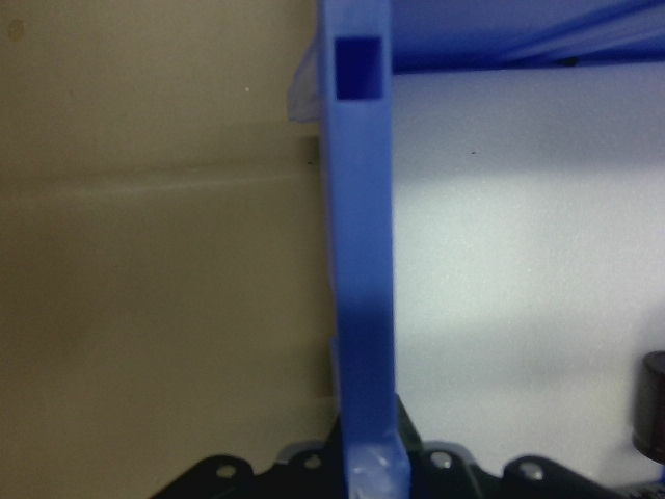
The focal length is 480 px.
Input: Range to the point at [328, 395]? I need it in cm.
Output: 27.7
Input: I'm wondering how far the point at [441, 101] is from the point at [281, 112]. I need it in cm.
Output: 8.2
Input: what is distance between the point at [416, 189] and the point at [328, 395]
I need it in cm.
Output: 13.3
